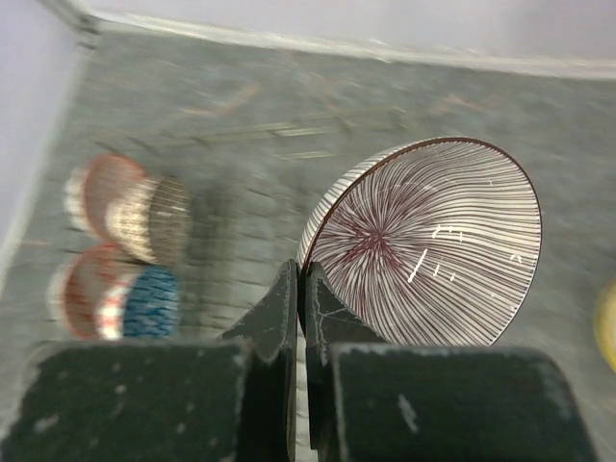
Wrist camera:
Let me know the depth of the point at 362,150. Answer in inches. Approx. 18.8in.
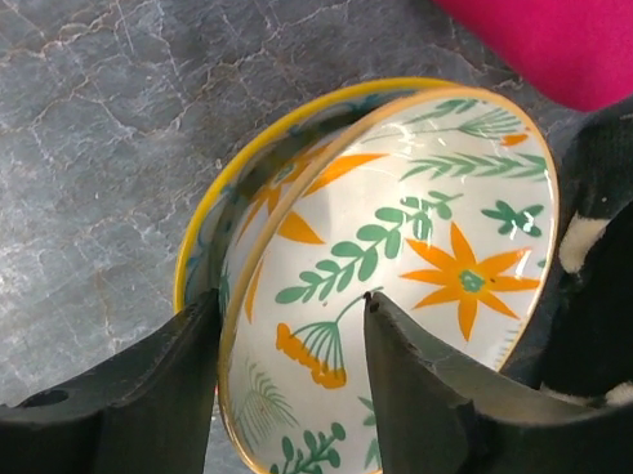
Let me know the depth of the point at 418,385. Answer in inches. Approx. 3.4in.
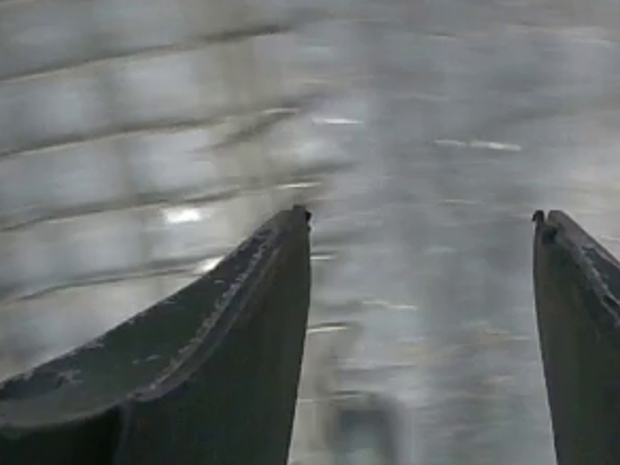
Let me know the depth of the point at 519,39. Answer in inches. Approx. 11.5in.
